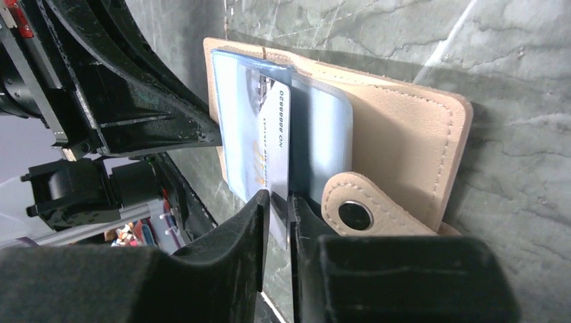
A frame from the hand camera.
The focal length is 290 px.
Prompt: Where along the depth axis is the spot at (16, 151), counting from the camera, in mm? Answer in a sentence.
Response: The spot at (16, 151) lies at roughly 556 millimetres from the camera.

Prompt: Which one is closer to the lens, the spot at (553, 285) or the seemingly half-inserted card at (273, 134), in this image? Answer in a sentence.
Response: For the spot at (553, 285) versus the seemingly half-inserted card at (273, 134), closer to the camera is the spot at (553, 285).

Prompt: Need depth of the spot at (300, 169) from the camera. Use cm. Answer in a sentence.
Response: The spot at (300, 169) is at a depth of 12.8 centimetres.

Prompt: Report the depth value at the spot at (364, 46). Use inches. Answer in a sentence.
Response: The spot at (364, 46) lies at roughly 3.9 inches from the camera.

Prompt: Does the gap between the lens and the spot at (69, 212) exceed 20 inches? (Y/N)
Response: N

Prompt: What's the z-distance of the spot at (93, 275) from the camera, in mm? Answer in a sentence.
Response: Measured from the camera, the spot at (93, 275) is 32 millimetres away.

